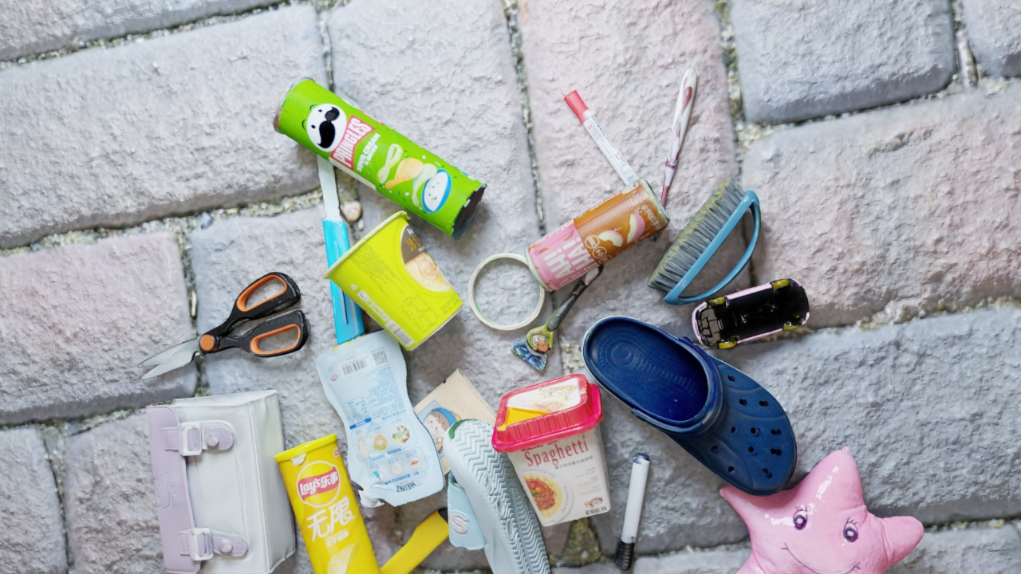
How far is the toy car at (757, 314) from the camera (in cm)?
76.6
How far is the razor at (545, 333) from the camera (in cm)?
80.1
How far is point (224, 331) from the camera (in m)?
0.86
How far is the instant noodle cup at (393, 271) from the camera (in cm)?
78.9
